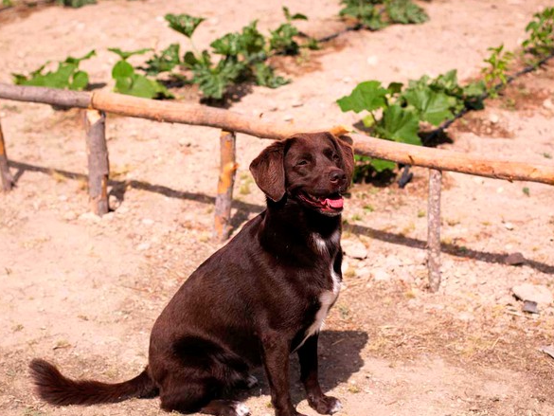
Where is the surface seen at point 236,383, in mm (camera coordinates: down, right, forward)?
(1105, -257, 4949)

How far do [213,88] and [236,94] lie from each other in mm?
531

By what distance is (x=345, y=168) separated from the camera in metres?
4.60

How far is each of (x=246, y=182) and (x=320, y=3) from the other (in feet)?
16.1

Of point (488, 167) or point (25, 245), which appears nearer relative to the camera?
point (488, 167)

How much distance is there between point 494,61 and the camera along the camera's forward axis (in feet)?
28.4

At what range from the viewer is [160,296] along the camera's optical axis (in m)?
6.44

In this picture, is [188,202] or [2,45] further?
[2,45]

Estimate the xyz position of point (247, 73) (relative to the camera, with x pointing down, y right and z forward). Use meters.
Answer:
(-1.61, -0.35, 9.39)

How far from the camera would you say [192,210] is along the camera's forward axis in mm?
7511

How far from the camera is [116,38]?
10701 millimetres

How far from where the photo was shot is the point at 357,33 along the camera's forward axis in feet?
34.4

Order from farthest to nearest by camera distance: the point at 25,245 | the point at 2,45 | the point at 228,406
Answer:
the point at 2,45
the point at 25,245
the point at 228,406

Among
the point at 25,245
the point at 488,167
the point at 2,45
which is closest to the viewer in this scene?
the point at 488,167

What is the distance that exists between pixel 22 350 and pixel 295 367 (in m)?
2.01

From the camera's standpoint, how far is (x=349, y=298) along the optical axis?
6.31 metres

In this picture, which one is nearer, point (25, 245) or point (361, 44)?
point (25, 245)

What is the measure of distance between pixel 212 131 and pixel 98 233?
6.32ft

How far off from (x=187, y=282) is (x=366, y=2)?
7135 mm

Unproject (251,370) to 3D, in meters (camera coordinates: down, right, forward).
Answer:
(1.04, -0.16, 5.02)

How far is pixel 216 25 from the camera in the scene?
1083 cm

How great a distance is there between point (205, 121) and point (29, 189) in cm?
228

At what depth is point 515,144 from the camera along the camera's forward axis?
809 cm
